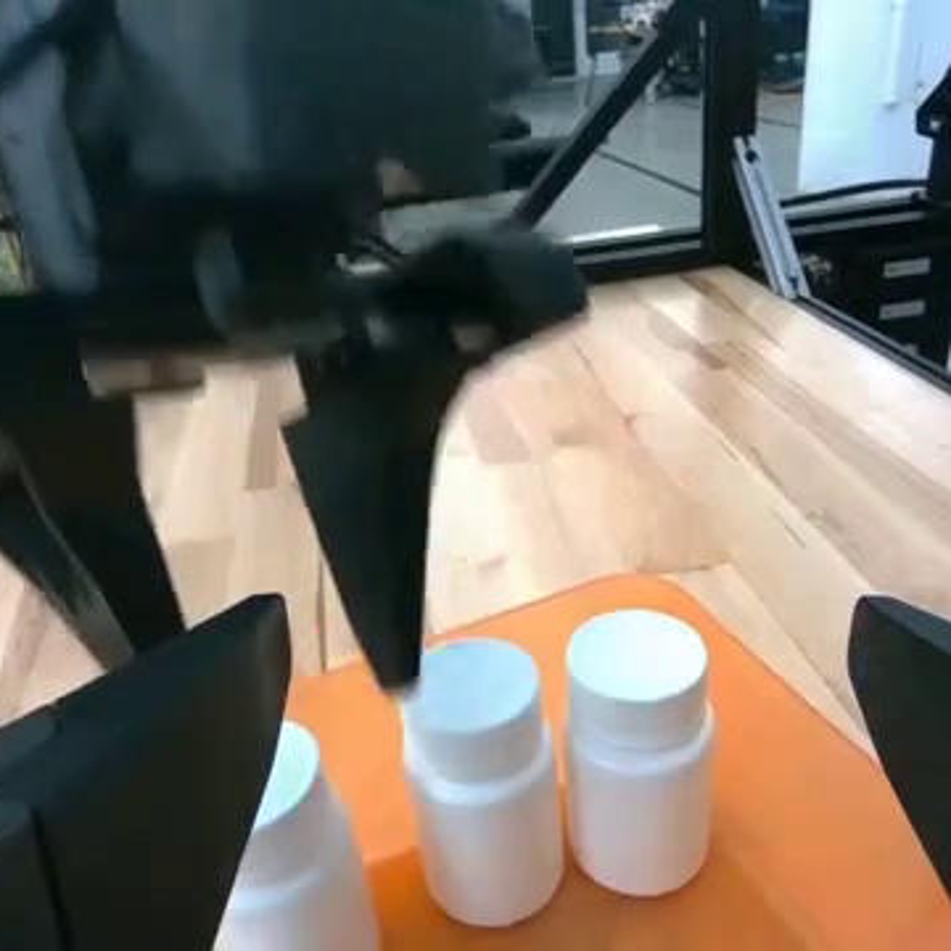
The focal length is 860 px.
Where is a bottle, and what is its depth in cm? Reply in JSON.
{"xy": [637, 727], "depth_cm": 21.0}
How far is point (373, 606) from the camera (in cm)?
18.7
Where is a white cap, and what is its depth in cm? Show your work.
Location: (632, 651)
Opposite edges: (569, 678), (704, 678)
Span in the image = 704 - 569 = 135 px
Real span ≈ 3.3 cm
Distance from the camera = focal length × real span / span in the image = 860 × 3.3 / 135 = 21.0 cm
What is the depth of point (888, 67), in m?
3.128
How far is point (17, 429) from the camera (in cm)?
13.2
